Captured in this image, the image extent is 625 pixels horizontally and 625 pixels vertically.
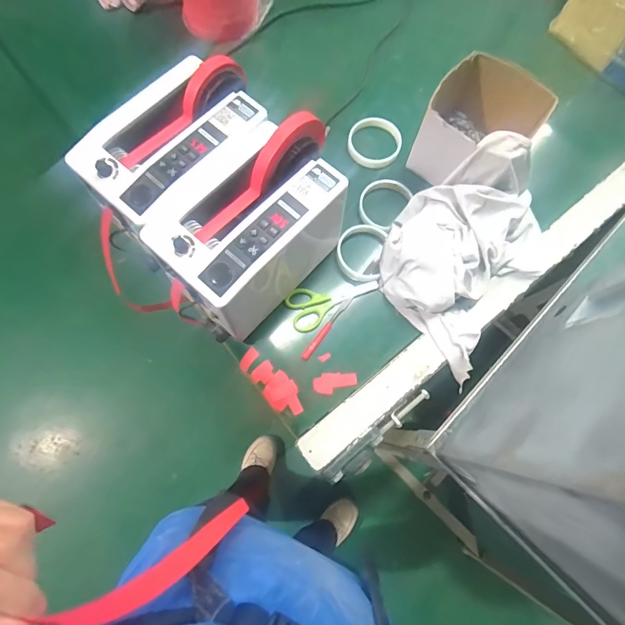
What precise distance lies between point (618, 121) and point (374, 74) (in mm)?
442

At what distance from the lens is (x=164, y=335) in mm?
1377

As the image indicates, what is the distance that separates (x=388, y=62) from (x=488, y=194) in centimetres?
34.2

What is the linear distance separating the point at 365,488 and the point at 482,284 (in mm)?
815

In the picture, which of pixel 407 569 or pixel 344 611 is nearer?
pixel 344 611

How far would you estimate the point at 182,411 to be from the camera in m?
1.355

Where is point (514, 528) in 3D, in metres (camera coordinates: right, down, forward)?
(0.253, 0.270, 0.493)

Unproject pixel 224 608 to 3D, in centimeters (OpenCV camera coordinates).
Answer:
(-7.4, 24.9, 33.3)

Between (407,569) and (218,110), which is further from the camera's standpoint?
(407,569)

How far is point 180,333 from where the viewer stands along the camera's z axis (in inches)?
54.65

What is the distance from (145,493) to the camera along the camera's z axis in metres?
1.257

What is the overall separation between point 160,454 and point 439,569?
3.029 ft

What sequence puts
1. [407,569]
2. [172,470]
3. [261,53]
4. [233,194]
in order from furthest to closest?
[172,470] > [407,569] > [261,53] > [233,194]

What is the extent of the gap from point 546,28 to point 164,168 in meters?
0.771

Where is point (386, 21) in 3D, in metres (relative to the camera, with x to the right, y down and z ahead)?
(0.135, -0.533, 0.723)

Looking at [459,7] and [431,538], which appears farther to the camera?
[431,538]

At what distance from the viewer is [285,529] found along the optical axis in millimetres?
1085

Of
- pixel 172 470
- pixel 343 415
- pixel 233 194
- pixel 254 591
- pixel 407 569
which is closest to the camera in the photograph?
pixel 254 591

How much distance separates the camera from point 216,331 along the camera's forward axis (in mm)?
501

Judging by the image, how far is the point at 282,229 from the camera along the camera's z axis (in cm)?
42.9

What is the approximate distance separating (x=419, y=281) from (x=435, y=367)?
118 mm

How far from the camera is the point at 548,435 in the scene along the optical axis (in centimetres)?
33.5

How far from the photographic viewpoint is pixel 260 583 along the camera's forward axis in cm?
35.5
